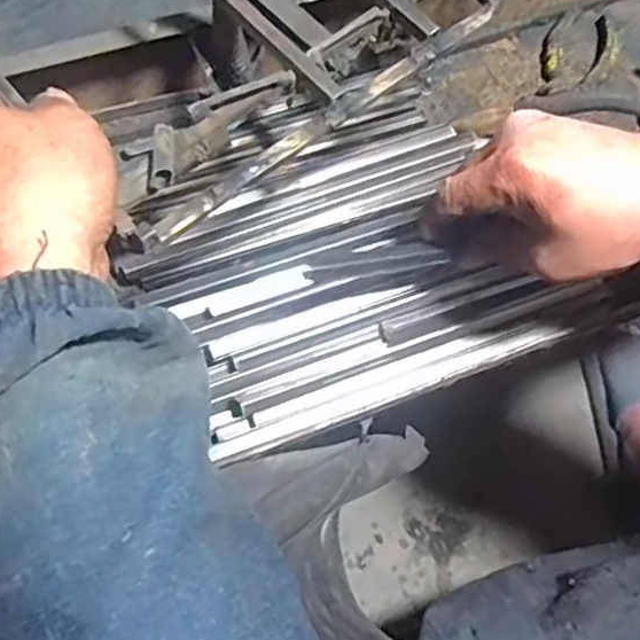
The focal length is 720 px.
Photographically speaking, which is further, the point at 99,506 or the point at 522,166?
the point at 522,166

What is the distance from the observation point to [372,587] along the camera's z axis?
79.1cm

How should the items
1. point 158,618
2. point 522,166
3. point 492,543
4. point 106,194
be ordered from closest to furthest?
point 158,618 → point 106,194 → point 522,166 → point 492,543

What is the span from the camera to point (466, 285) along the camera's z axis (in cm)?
45.1

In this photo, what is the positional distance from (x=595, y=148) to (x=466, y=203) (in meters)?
0.066

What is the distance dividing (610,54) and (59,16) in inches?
30.57

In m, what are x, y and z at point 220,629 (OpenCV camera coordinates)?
(-0.032, 0.097, 0.234)

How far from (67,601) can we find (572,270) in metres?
0.264

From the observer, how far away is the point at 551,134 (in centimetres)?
34.7

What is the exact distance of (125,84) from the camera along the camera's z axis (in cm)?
55.4

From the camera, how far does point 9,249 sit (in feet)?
0.834

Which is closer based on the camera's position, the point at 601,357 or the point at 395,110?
the point at 395,110

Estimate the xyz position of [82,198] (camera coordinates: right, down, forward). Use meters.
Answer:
(-0.094, -0.048, 0.276)

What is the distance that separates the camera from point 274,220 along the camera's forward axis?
478 millimetres

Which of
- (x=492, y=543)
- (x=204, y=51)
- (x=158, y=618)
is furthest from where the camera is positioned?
(x=492, y=543)

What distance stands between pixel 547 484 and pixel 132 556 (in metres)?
0.697

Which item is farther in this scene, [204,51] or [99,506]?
[204,51]

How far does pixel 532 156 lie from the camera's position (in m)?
0.335

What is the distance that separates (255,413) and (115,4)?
848 mm

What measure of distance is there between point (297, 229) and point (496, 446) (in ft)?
1.566

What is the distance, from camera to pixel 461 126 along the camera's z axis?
1.680ft

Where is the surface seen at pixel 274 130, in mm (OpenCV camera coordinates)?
(-33, -140, 515)

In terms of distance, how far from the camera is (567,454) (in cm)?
85.2
